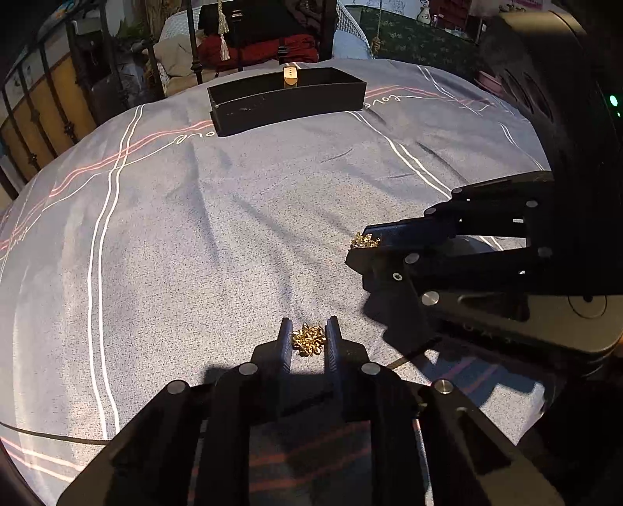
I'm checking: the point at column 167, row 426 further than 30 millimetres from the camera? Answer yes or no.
Yes.

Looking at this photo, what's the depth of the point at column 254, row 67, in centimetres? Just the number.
79.1

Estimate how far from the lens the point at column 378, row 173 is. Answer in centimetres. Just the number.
19.9

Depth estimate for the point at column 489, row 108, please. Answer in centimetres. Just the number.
33.7

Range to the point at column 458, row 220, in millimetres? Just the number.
117

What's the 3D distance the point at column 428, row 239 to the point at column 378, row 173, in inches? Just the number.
3.9

